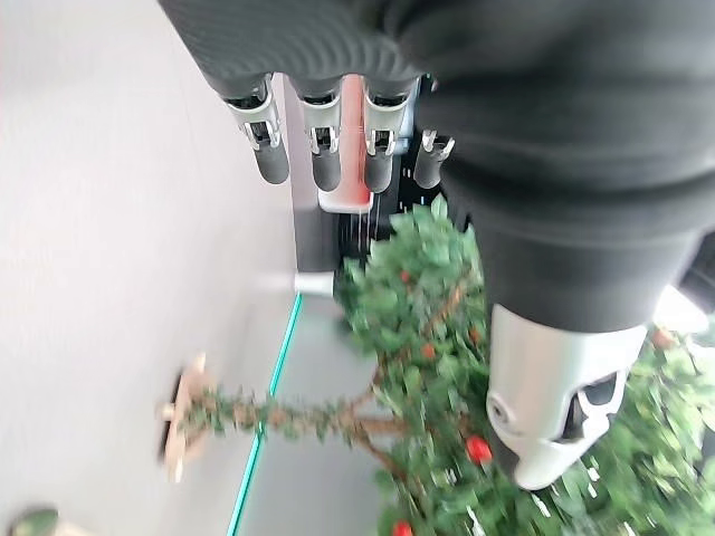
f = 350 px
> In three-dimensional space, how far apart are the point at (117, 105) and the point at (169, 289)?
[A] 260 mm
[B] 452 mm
A
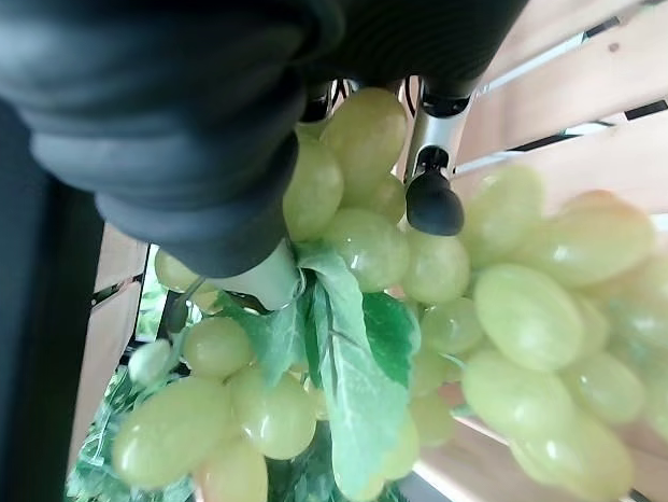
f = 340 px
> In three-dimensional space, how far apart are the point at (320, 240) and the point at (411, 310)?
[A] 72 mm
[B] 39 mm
B
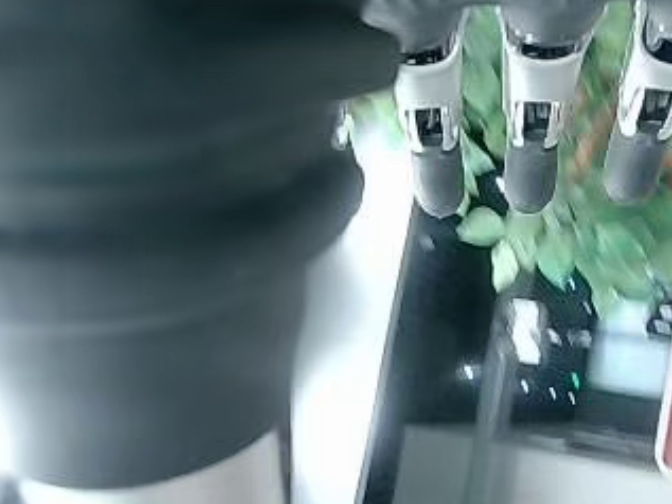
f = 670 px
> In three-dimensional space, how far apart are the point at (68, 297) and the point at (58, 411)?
16 mm
